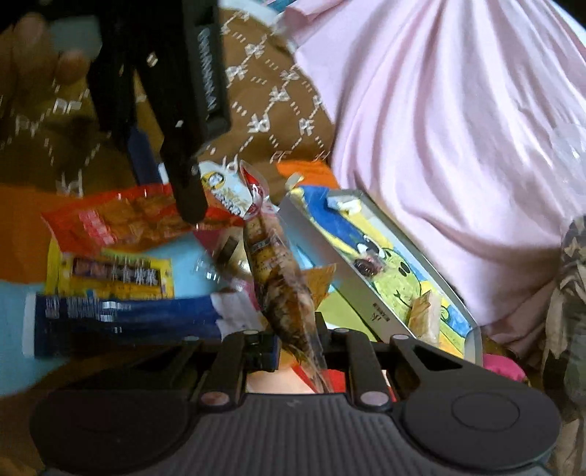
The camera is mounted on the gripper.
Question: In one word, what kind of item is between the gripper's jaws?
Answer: Packet

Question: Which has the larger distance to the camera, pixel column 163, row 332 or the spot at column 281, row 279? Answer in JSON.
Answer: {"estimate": "pixel column 163, row 332"}

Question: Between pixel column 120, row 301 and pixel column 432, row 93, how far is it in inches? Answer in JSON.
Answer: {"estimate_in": 23.5}

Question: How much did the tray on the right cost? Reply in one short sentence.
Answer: I can't tell its price from the photo.

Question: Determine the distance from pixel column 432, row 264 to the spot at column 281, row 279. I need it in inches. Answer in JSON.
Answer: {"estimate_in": 16.7}

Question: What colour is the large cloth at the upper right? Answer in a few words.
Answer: Pale pink

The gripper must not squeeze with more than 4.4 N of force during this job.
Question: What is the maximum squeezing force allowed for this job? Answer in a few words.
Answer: 4.4 N

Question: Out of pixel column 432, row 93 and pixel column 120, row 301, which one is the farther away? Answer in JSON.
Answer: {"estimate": "pixel column 432, row 93"}

